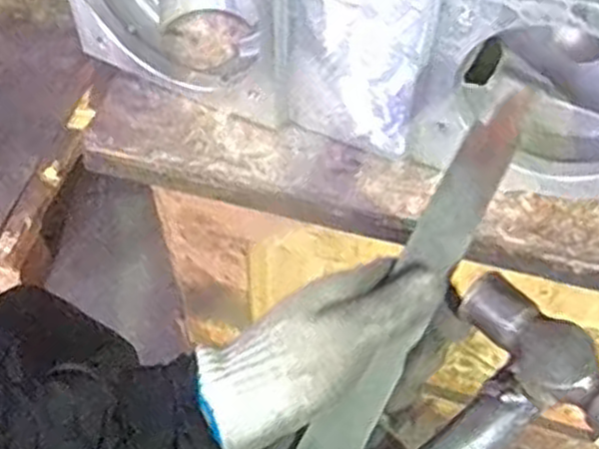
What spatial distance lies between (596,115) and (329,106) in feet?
0.636

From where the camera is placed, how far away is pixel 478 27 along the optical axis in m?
0.501

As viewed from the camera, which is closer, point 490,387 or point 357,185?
point 490,387

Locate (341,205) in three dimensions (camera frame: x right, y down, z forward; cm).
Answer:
(3.1, -1.4, 60.3)

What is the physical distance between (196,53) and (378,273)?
375mm

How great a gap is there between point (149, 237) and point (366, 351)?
912mm

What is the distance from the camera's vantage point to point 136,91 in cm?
67.3

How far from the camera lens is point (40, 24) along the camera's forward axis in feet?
4.529

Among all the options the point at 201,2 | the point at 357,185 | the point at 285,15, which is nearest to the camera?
the point at 285,15

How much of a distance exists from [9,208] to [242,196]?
2.063 feet

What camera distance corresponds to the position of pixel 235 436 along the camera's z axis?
0.367 meters

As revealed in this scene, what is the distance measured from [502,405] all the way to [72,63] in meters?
1.134

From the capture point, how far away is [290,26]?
0.557m

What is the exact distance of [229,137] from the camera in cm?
64.4

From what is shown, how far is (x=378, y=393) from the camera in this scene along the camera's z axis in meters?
0.382

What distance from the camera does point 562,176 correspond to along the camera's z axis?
0.568 meters

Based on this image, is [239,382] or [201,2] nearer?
[239,382]

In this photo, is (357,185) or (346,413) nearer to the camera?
(346,413)

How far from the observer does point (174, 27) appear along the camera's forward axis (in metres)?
0.719

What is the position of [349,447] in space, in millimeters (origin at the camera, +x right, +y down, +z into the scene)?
(24, 109, 376)

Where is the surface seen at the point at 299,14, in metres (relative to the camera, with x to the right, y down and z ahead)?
(-0.002, -0.144, 0.547)

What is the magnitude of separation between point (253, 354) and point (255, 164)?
0.951 ft

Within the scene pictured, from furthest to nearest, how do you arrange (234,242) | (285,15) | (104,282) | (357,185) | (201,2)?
1. (104,282)
2. (234,242)
3. (201,2)
4. (357,185)
5. (285,15)
